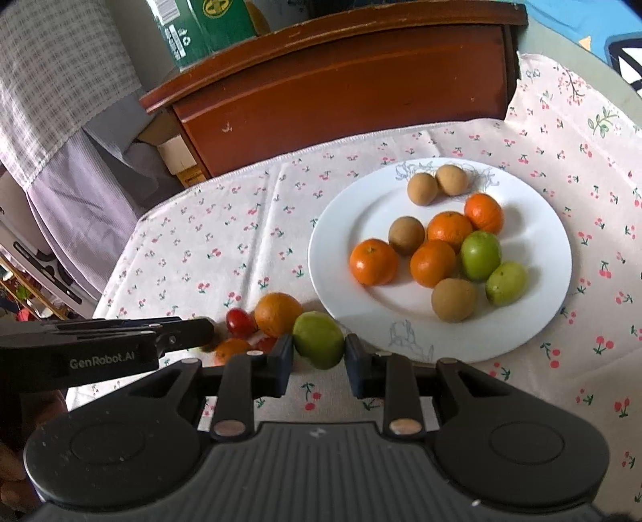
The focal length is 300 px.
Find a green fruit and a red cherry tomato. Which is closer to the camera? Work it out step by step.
Green fruit: pixel (317, 336), depth ≈ 13.7 cm
Red cherry tomato: pixel (241, 325), depth ≈ 21.3 cm
Comparison: 13.7 < 21.3
Closer: green fruit
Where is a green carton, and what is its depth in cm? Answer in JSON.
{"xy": [195, 29], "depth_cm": 23.6}
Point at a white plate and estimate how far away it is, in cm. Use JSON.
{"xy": [393, 316], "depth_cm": 18.2}
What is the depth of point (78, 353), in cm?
8.4
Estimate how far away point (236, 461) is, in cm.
4.6
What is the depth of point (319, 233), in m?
0.244
